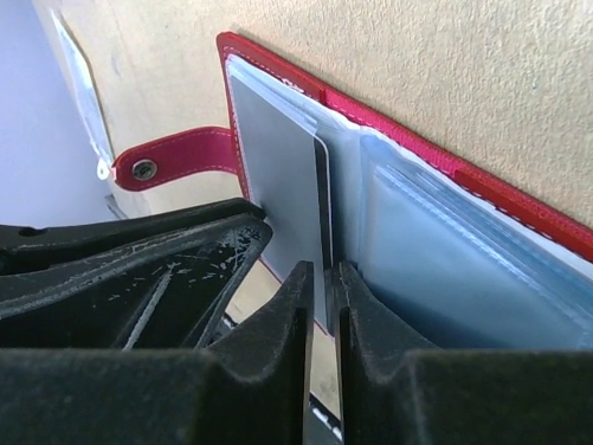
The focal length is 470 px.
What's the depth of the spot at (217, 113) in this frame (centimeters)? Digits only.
19.9
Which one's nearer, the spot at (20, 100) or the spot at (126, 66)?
spot at (126, 66)
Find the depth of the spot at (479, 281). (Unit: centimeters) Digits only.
9.1
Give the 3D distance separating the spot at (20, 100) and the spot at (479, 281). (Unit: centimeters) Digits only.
68.5
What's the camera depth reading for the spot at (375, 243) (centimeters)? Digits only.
11.9
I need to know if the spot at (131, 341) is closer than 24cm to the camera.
yes
